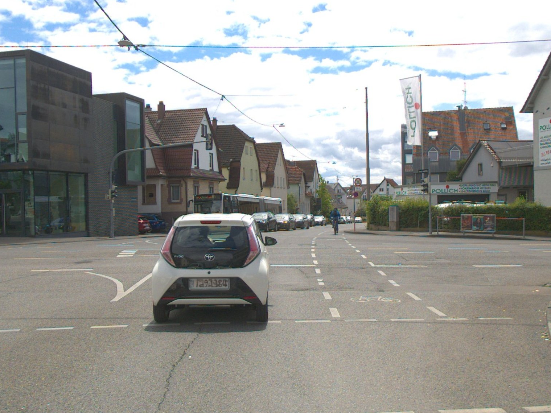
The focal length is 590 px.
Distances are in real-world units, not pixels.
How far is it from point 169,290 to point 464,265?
11796mm

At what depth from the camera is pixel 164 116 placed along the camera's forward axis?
5593 cm

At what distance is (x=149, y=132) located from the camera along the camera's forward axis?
5302 centimetres

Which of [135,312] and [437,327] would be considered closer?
[437,327]

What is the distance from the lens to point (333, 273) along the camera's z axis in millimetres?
14446

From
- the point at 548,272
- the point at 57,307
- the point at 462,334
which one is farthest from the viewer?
the point at 548,272

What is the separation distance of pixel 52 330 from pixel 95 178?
32.2 m

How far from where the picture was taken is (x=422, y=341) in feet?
23.2

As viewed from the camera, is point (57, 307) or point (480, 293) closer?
point (57, 307)

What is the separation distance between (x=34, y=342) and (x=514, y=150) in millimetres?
41617

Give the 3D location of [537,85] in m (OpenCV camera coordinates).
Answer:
(17.67, -7.82, 39.39)

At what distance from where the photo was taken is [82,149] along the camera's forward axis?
36.2 metres

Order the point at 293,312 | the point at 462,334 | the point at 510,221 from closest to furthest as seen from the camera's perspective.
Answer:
the point at 462,334
the point at 293,312
the point at 510,221

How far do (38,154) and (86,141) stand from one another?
489 cm

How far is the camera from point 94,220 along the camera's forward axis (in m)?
38.3

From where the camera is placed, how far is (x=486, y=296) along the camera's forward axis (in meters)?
11.0

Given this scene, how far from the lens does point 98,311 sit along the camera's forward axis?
920cm

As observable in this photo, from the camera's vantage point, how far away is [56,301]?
1037 cm

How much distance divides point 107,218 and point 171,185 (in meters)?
13.0

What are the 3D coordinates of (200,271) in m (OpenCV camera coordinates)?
(-0.97, 0.81, 7.62)

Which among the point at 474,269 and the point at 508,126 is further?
the point at 508,126

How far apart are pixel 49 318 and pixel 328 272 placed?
7.82 meters

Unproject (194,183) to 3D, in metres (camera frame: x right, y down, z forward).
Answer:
(-7.34, -1.99, 53.35)
